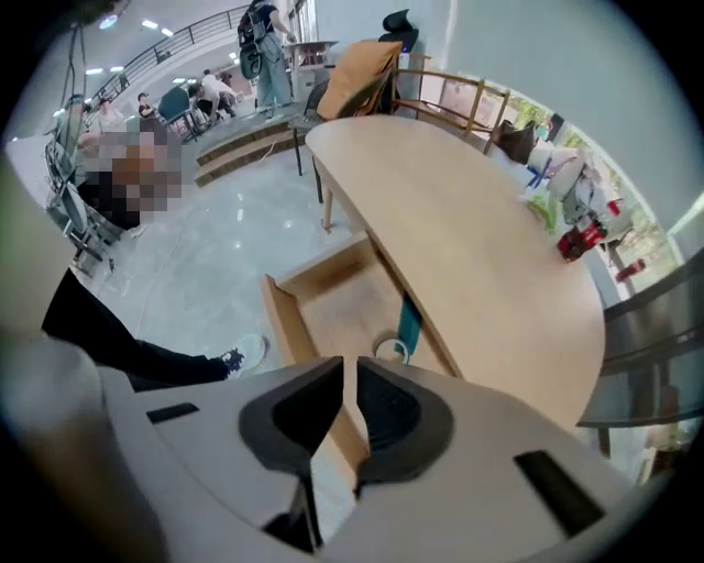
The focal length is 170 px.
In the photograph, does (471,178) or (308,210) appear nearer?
(471,178)

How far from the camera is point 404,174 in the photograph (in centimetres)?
28.4

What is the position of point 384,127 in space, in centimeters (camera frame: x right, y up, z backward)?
(10.5, 48.8, -42.4)

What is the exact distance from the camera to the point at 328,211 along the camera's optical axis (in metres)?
0.72

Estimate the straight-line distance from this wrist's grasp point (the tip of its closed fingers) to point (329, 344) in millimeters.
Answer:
178

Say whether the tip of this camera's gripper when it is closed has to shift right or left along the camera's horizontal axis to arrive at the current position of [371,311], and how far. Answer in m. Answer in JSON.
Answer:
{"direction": "right", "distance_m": 0.041}

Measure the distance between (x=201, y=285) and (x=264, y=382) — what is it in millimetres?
963

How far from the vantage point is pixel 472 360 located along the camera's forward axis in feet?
0.48

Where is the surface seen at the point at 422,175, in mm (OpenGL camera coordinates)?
(140, 202, -284)

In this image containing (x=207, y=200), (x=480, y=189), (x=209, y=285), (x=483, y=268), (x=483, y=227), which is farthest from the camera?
(x=207, y=200)

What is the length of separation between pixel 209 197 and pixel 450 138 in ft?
5.33

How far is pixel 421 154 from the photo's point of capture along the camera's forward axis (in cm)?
32.9

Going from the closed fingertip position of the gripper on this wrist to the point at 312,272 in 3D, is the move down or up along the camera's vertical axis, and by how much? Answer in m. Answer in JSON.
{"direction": "up", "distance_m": 0.062}

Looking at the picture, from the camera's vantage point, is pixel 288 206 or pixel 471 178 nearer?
pixel 471 178

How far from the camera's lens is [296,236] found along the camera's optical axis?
802mm

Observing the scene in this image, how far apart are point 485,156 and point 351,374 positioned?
0.69 metres

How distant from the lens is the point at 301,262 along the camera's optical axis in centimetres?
73.7

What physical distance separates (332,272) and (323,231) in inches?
22.21

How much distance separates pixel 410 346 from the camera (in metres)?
0.26

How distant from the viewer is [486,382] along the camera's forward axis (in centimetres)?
13.5

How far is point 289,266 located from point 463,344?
2.337ft

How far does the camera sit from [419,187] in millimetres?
266

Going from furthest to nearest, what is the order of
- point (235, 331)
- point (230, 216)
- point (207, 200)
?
point (207, 200), point (230, 216), point (235, 331)

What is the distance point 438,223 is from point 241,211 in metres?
1.13

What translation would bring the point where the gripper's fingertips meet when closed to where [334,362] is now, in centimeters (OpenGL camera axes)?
(-0.4, -0.1, 0.8)

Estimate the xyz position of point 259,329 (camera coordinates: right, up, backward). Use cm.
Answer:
(-37.6, -21.1, -60.6)

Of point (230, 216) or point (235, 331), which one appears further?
point (230, 216)
